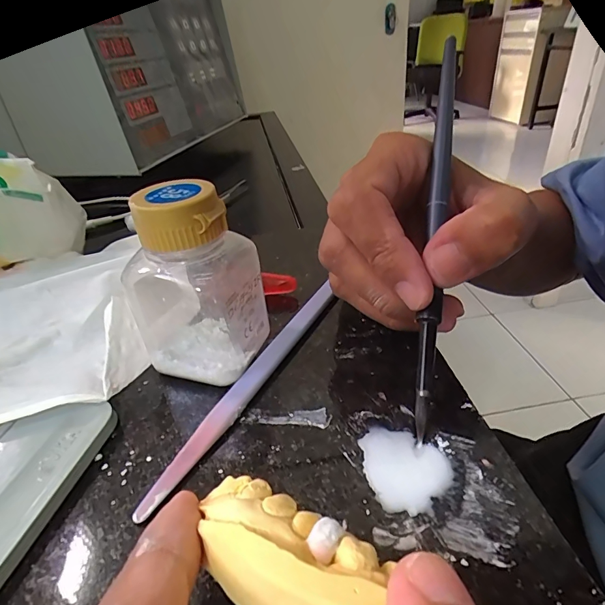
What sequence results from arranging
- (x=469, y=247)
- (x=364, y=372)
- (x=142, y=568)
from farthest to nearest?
(x=364, y=372)
(x=469, y=247)
(x=142, y=568)

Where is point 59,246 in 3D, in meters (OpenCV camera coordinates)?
(-0.159, -0.037, 0.263)

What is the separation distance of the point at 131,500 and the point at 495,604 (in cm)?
10.1

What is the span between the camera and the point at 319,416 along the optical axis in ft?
0.467

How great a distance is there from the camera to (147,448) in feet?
0.450

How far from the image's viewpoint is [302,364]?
6.50 inches

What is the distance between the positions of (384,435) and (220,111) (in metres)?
0.556

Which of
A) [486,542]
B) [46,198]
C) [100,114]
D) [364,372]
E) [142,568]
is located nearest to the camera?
[142,568]

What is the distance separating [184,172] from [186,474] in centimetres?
46.4

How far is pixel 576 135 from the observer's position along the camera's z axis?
3.613ft

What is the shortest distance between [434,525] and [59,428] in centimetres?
12.4

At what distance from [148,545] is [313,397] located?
8.1 centimetres

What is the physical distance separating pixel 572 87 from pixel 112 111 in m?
1.209

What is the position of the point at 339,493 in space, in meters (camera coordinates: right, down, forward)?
(0.011, 0.056, 0.118)

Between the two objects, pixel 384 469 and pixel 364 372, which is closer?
pixel 384 469

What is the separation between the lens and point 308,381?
0.515 ft

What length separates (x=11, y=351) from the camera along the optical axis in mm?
174

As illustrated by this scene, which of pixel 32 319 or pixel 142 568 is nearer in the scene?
pixel 142 568

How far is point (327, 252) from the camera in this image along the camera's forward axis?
154mm

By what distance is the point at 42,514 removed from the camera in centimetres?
11.5

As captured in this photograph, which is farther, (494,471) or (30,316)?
(30,316)

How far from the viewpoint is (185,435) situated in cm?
14.0

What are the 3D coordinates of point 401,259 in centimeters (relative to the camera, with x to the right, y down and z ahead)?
(3.3, -1.4, 13.5)
